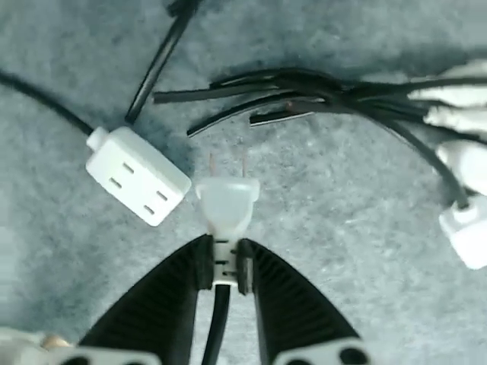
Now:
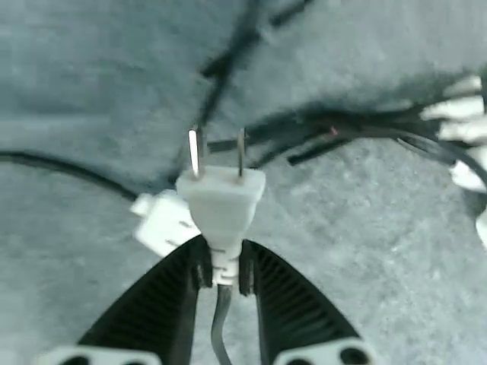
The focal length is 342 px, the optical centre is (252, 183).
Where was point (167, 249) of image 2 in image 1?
[113, 186]
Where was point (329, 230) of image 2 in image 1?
[284, 193]
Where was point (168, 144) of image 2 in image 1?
[126, 81]
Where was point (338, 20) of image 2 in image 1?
out of view
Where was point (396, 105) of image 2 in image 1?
[387, 77]
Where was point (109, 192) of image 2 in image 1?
[67, 120]
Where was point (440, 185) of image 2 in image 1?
[415, 170]
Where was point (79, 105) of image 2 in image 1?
[35, 26]
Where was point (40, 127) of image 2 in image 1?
out of view
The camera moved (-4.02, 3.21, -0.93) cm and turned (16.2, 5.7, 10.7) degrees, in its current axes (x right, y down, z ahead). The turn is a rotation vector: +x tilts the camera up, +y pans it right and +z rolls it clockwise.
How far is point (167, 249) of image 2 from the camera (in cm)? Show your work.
In image 1: (113, 186)
Lens distortion: small
Corrected for the turn = (113, 186) rotated by (-16.2, -5.7, -10.7) degrees = (75, 321)
Parallax in x = 75 − 167 = -92 px
Pixels from centre = 75 − 252 = -177 px
Depth = (focal length × move right − pixels from centre × move ahead) / parallax = (342 × (-4.02) − (-177) × (-0.93)) / (-92) = (-1374.84 − 164.61) / (-92) = -1539.45 / (-92) = 16.7 cm
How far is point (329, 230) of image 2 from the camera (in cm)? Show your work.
In image 1: (284, 193)
Lens distortion: small
Corrected for the turn = (284, 193) rotated by (-16.2, -5.7, -10.7) degrees = (261, 289)
Parallax in x = 261 − 329 = -68 px
Pixels from centre = 261 − 252 = 9 px
Depth = (focal length × move right − pixels from centre × move ahead) / parallax = (342 × (-4.02) − 9 × (-0.93)) / (-68) = (-1374.84 − (-8.37)) / (-68) = -1366.47 / (-68) = 20.1 cm
